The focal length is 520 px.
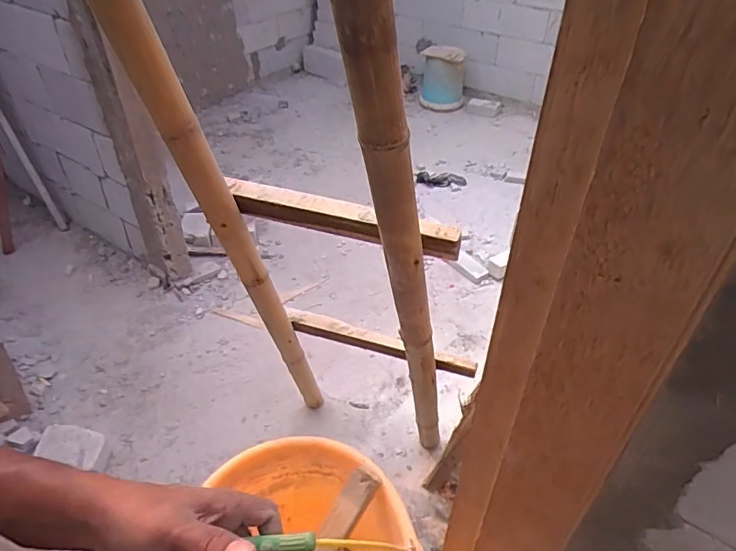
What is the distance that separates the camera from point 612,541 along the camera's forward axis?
30.11 inches

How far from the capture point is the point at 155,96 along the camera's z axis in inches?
28.51

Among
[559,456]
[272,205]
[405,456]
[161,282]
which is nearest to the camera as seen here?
[559,456]

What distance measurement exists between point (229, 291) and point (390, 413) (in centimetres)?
83.9

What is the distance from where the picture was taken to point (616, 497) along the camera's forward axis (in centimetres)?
70.4

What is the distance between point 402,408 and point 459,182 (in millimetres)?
1365

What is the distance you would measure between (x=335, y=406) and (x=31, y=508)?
1.39 metres

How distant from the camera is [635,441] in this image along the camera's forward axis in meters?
0.63

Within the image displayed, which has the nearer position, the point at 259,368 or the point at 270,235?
the point at 259,368

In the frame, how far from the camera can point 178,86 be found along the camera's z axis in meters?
0.68

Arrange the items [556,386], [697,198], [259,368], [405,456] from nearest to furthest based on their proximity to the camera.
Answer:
[697,198] < [556,386] < [405,456] < [259,368]

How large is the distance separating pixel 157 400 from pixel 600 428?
1679 millimetres

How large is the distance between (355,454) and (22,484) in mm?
382

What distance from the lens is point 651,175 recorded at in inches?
9.53

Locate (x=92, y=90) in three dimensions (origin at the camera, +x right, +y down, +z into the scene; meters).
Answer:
(-0.912, -0.612, 1.735)

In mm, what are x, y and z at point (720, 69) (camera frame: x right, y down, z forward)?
(139, -81, 206)

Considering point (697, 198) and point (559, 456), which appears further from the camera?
point (559, 456)

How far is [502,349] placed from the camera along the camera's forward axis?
0.38 meters

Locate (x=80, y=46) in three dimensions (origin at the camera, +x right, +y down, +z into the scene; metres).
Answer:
(-0.887, -0.709, 1.616)

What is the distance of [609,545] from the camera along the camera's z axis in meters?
0.77

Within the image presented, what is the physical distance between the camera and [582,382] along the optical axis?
331mm

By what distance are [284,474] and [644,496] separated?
472 mm

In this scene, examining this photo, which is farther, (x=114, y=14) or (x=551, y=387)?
(x=114, y=14)
